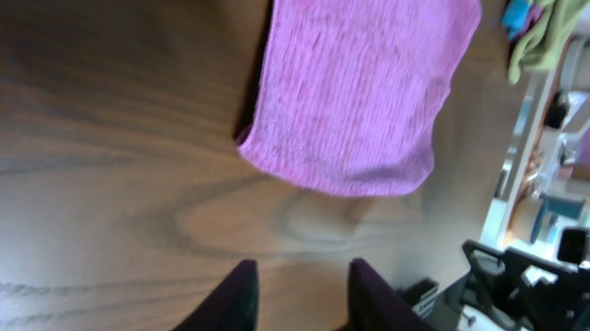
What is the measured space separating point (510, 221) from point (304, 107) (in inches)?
44.63

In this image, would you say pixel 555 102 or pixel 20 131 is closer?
pixel 20 131

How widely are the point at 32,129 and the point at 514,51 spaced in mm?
717

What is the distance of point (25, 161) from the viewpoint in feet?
0.415

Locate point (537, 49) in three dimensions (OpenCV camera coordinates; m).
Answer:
(0.446, -0.214, 0.543)

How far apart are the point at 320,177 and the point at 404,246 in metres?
0.270

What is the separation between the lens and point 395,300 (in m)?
0.067

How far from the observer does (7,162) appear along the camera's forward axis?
0.404 feet

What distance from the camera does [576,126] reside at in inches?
40.61

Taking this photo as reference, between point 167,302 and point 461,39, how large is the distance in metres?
0.417

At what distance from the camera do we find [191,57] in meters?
0.163

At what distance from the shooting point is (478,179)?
658 mm

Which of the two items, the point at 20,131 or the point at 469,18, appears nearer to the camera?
the point at 20,131

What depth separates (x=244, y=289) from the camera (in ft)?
0.273

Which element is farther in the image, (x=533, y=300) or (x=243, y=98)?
(x=533, y=300)

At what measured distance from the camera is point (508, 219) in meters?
1.031

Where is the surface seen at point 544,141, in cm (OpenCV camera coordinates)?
(91.6, -8.7, 108.4)

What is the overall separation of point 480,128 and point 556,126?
2.602 feet

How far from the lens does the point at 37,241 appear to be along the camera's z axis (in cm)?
13.7

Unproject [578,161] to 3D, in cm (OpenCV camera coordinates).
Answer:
(133.5, -1.9, 138.8)

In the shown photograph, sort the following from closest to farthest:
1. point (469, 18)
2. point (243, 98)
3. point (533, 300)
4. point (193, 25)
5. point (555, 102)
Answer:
point (193, 25) < point (243, 98) < point (533, 300) < point (469, 18) < point (555, 102)

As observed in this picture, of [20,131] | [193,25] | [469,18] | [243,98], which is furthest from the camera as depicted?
[469,18]

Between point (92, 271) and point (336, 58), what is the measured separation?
215 mm
